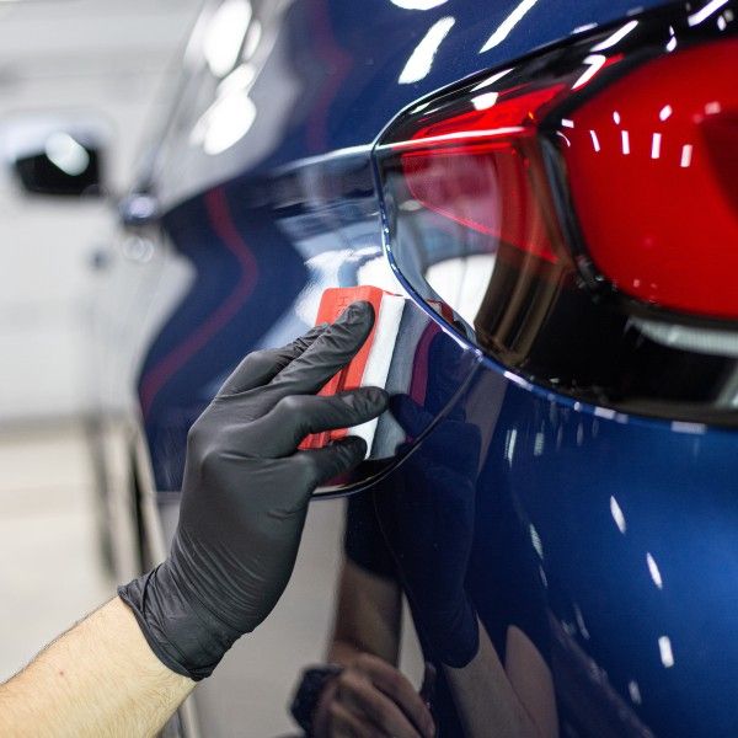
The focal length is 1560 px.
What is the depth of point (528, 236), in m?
0.629
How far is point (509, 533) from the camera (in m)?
0.635
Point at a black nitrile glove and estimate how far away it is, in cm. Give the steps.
Location: (251, 495)
Edges: (166, 664), (358, 303)
Span in pixels = sqrt((358 - 166)^2 + (664 - 303)^2) = 409 px
Physical span ≈ 20.0 cm
Distance from the camera = focal length * physical span / span in pixels = 1560 * 20.0 / 409 = 76.3 cm
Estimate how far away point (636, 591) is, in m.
0.606
